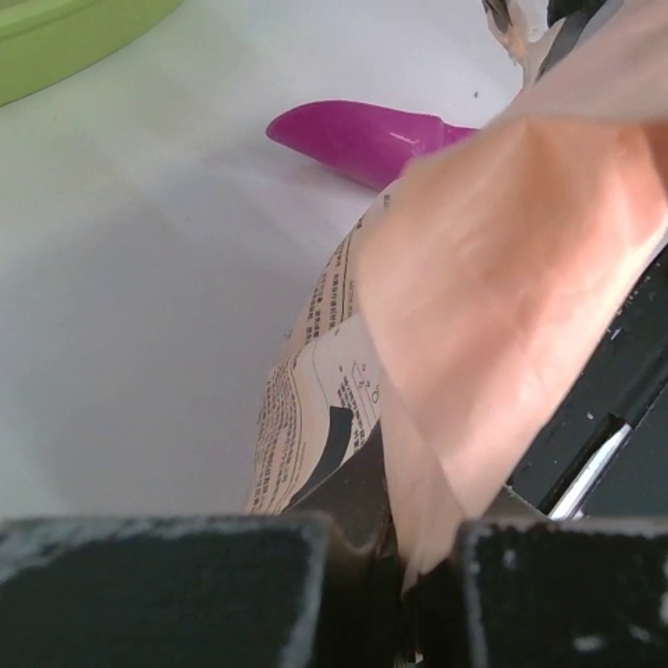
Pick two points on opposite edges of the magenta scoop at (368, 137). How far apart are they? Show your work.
Physical size ≈ 4.9 cm
Edge pixels: (361, 182), (374, 106)
Size in pixels = √((374 - 361)² + (182 - 106)²) = 77 px
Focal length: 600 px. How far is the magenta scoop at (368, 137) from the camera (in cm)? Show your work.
Depth = focal length × physical size / size in pixels = 600 × 4.9 / 77 = 38.2 cm
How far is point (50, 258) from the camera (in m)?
0.33
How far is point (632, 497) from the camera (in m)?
0.39
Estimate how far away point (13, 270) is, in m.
0.32
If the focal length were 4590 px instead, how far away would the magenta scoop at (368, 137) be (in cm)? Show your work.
Depth = focal length × physical size / size in pixels = 4590 × 4.9 / 77 = 292.1 cm
